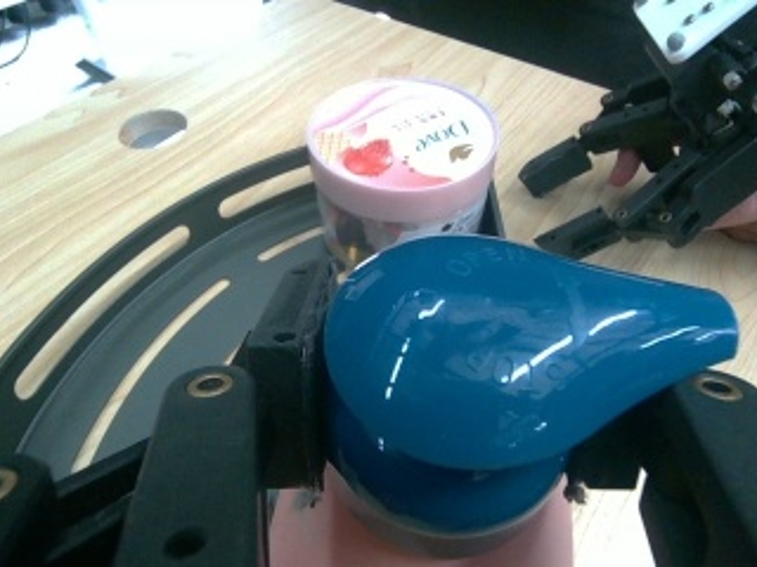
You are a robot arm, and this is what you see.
Input: Order the dark grey slotted metal tray and the glossy blue teardrop-shaped cap at pixel <497, 343> by distance to the camera: which is closest? Use a full sentence.
Output: Of the dark grey slotted metal tray and the glossy blue teardrop-shaped cap at pixel <497, 343>, the lower depth value goes to the glossy blue teardrop-shaped cap.
Input: Actual length of the glossy blue teardrop-shaped cap at pixel <497, 343>, please. Use a full sentence.
Output: The physical length of the glossy blue teardrop-shaped cap at pixel <497, 343> comes to roughly 1.8 in.
